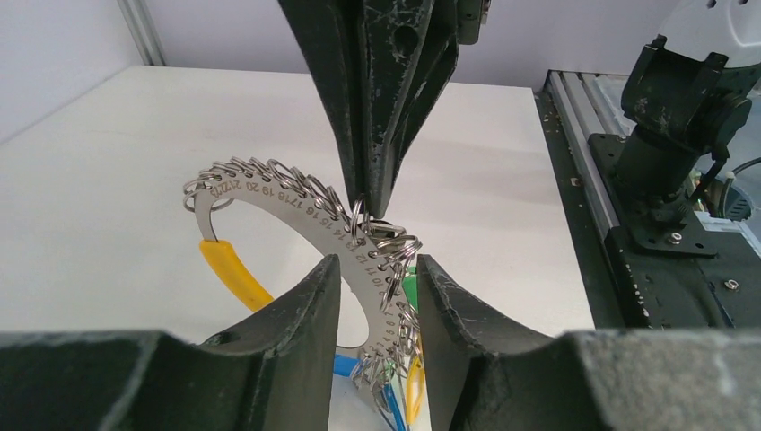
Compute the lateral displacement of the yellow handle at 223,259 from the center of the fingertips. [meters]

0.078 m to the left

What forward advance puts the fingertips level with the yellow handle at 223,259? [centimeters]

About 2.6 cm

